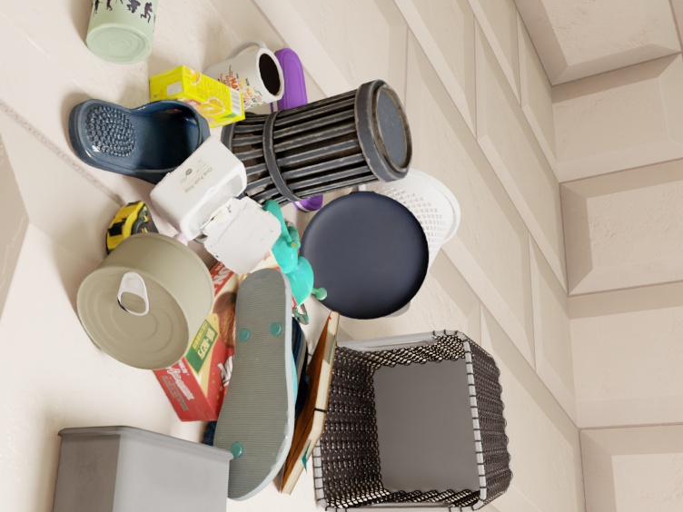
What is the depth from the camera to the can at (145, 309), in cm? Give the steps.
Edge pixels: (181, 242), (106, 354)
True size across the line of sight ≈ 14.1 cm
Size in the image = √((181 - 106)² + (354 - 242)²) = 135 px
Focal length ≈ 830 px
Depth = focal length · true size / size in the image = 830 · 14.1 / 135 = 86.7 cm
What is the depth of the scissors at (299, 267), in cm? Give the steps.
Edge pixels: (298, 232), (300, 322)
True size across the line of sight ≈ 13.7 cm
Size in the image = √((300 - 298)² + (322 - 232)²) = 90 px
Depth = focal length · true size / size in the image = 830 · 13.7 / 90 = 126.3 cm
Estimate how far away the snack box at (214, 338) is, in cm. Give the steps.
Edge pixels: (227, 269), (179, 419)
True size across the line of sight ≈ 19.6 cm
Size in the image = √((227 - 179)² + (419 - 269)²) = 157 px
Depth = focal length · true size / size in the image = 830 · 19.6 / 157 = 103.6 cm
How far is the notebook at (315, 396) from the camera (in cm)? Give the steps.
Edge pixels: (334, 312), (289, 494)
True size across the line of sight ≈ 24.3 cm
Size in the image = √((334 - 289)² + (494 - 312)²) = 187 px
Depth = focal length · true size / size in the image = 830 · 24.3 / 187 = 107.9 cm
